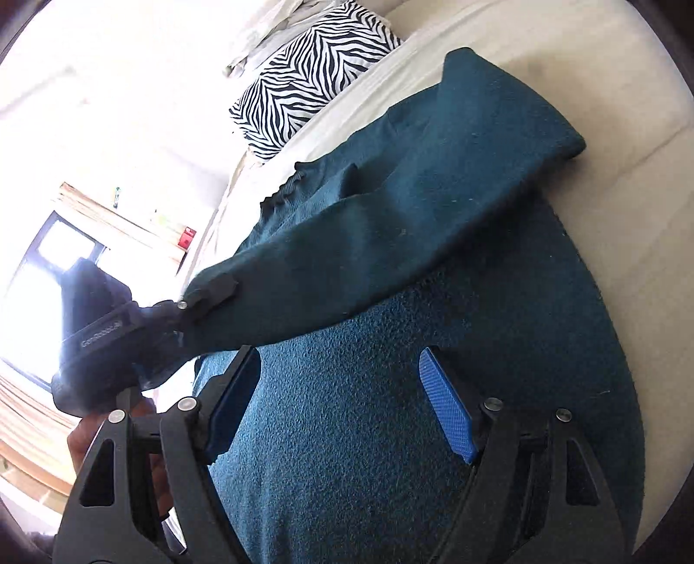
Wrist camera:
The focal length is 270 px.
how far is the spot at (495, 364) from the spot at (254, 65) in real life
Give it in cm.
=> 111.5 cm
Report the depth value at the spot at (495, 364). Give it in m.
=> 0.094 m
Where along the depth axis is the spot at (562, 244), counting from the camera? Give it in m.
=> 0.088 m
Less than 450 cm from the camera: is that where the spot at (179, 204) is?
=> yes
